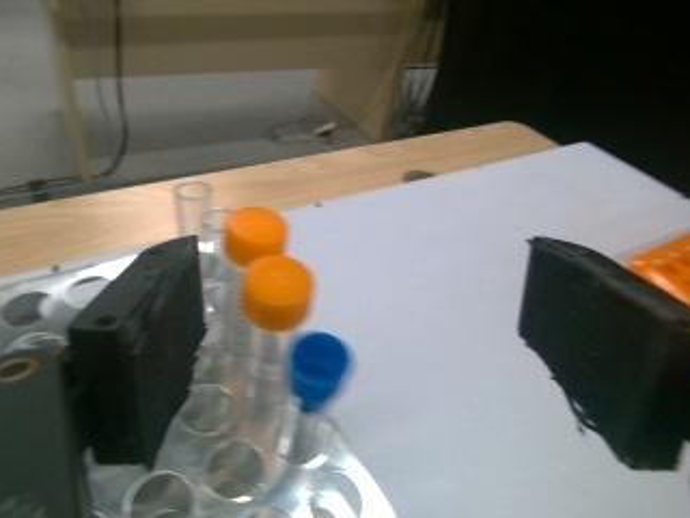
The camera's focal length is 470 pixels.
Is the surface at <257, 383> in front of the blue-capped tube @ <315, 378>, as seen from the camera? No
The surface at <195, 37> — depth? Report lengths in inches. 54.3 in
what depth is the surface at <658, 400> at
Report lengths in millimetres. 75 mm
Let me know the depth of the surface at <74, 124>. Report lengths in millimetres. 1382 mm
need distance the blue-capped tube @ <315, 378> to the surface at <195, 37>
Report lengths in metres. 1.505 m
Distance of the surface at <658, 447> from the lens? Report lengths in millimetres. 78 mm
